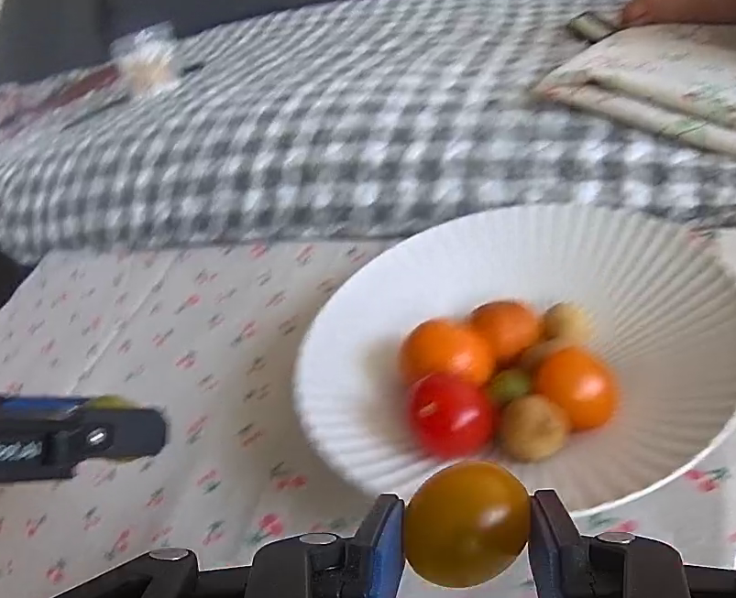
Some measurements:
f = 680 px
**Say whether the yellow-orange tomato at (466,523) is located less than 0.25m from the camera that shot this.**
yep

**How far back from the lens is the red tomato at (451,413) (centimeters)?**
roughly 27.5cm

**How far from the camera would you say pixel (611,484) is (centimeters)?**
roughly 23.8cm

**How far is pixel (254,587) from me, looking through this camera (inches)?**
roughly 3.2in

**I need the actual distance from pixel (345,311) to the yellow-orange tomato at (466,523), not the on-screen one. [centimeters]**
roughly 24.4cm

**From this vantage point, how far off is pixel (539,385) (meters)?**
roughly 0.292m

